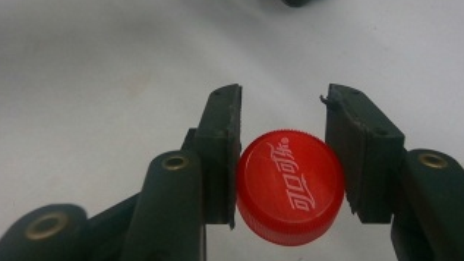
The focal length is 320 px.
**the red screw cap how wide
[centimeters]**
2.4

**nearer the camera? the red screw cap or the white tabletop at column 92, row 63**
red screw cap

